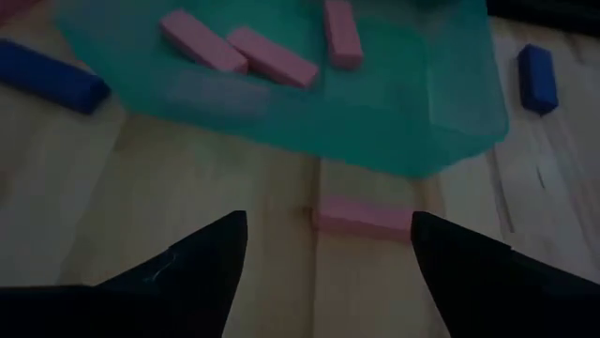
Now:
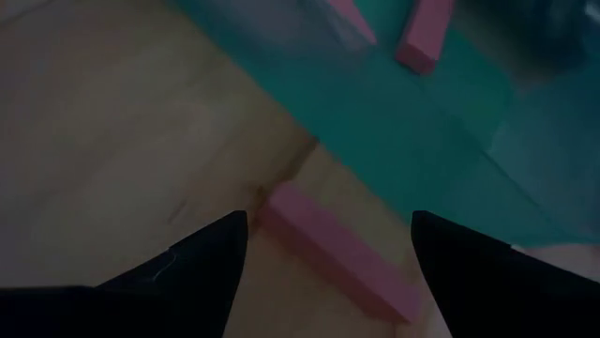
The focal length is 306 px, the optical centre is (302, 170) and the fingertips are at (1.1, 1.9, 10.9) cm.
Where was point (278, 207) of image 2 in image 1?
[325, 213]
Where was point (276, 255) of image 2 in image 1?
[338, 242]
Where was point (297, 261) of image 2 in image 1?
[352, 237]
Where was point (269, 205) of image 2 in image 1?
[319, 215]
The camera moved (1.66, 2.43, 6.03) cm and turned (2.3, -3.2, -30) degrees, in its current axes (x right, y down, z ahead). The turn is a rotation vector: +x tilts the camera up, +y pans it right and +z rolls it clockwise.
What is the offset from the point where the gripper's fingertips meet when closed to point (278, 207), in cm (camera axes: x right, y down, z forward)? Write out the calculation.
Match in image 1: (325, 213)
Lens distortion: small
Without the rotation = (325, 213) rotated by (-2.3, 3.2, 30) degrees = (314, 235)
Shift in x = 314 - 278 = 36 px
Pixels from centre = 314 - 302 = 12 px
Depth = (focal length · move right - pixels from centre · move ahead) / shift = (306 · 1.66 - 12 · 6.03) / 36 = (507.96 - 72.36) / 36 = 435.6 / 36 = 12.1 cm
Right of the camera = (x - centre x) · depth / focal length = (278 - 302) · 12.1 / 306 = -0.9 cm
Down from the camera = (y - centre y) · depth / focal length = (207 - 170) · 12.1 / 306 = 1.5 cm
Offset = (right, down, depth) - fingertips = (-0.9, 1.5, 12.1) - (1.1, 1.9, 10.9) = (-2.0, -0.4, 1.2) cm
If I closed now, would that point be between the fingertips? maybe
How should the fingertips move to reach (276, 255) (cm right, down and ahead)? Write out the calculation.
Match in image 1: (338, 242)
Lens distortion: small
Without the rotation = (338, 242) rotated by (-2.3, 3.2, 30) degrees = (310, 268)
Shift in x = 310 - 276 = 34 px
Pixels from centre = 310 - 302 = 8 px
Depth = (focal length · move right - pixels from centre · move ahead) / shift = (306 · 1.66 - 8 · 6.03) / 34 = (507.96 - 48.24) / 34 = 459.72 / 34 = 13.5 cm
Right of the camera = (x - centre x) · depth / focal length = (276 - 302) · 13.5 / 306 = -1.1 cm
Down from the camera = (y - centre y) · depth / focal length = (255 - 170) · 13.5 / 306 = 3.8 cm
Offset = (right, down, depth) - fingertips = (-1.1, 3.8, 13.5) - (1.1, 1.9, 10.9) = (-2.2, 1.9, 2.6) cm
If I closed now, would that point be between the fingertips? no
